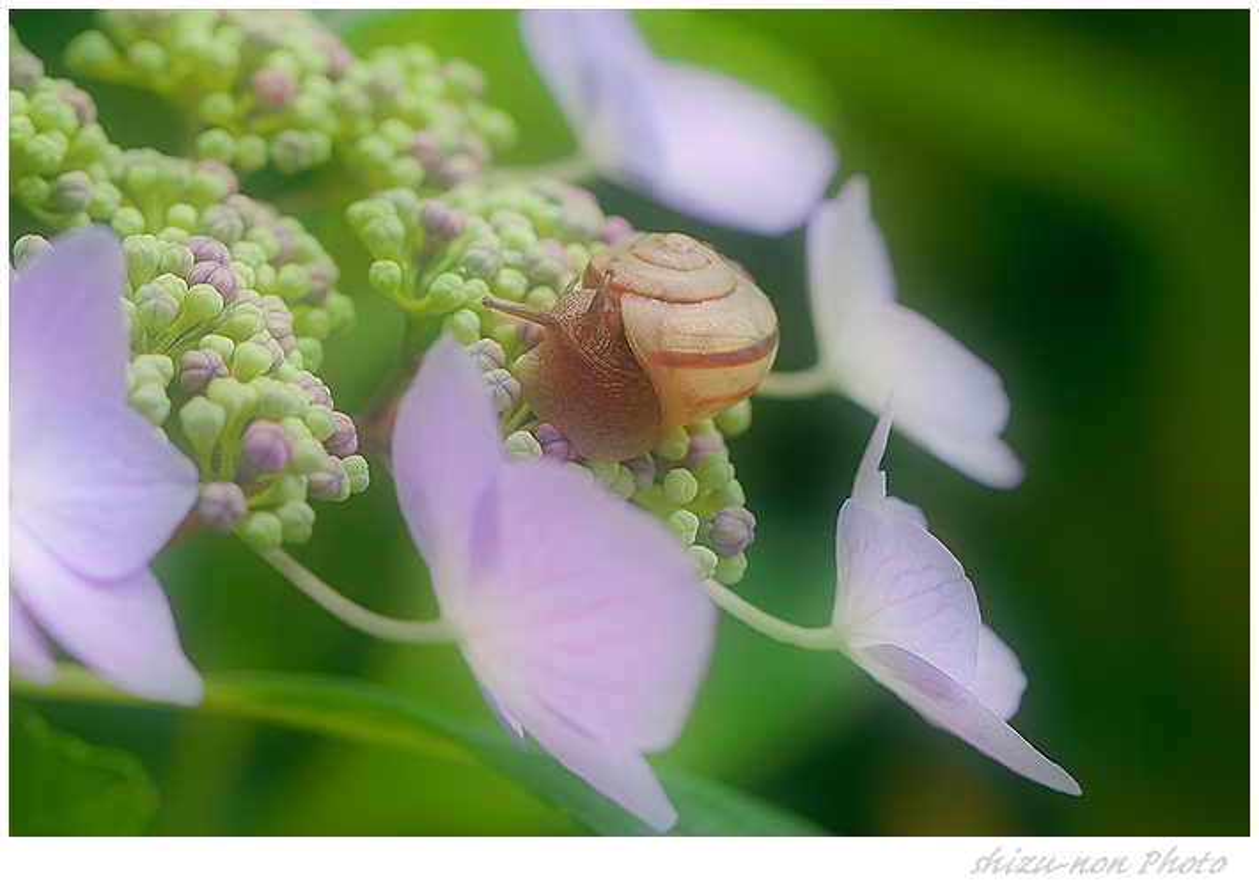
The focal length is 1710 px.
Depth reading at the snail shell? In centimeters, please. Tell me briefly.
About 10.6 centimeters from the camera.
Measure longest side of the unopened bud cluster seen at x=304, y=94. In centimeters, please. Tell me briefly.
around 3.2 centimeters
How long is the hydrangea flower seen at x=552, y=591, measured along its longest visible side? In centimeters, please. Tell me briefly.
It's 2.8 centimeters long.
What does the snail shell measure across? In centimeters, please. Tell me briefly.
1.6 centimeters, roughly.
